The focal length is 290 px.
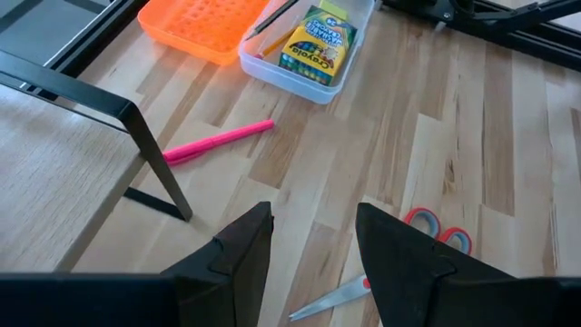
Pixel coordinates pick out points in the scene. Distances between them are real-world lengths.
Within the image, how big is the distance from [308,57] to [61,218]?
31.1cm

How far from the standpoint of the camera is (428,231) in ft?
1.05

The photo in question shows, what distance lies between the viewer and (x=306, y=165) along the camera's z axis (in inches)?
13.29

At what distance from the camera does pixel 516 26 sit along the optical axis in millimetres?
455

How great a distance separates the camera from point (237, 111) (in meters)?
0.36

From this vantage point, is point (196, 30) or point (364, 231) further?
point (196, 30)

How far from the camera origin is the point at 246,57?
354 mm

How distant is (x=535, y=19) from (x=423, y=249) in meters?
0.55

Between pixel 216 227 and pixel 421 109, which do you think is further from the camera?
pixel 421 109

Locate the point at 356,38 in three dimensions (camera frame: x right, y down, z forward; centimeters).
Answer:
(8.7, -17.4, 39.8)

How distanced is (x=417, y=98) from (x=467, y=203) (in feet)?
0.51

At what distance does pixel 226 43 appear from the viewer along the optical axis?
0.40 metres

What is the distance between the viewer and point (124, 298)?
0.114 feet

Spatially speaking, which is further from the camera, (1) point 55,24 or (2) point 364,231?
(1) point 55,24

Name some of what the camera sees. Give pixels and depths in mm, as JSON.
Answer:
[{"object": "pink-red marker", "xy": [217, 141], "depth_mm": 331}]

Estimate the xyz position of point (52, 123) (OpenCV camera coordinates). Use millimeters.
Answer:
(-132, -23, 160)

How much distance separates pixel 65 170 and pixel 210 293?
0.485 feet

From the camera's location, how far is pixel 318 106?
0.38 metres
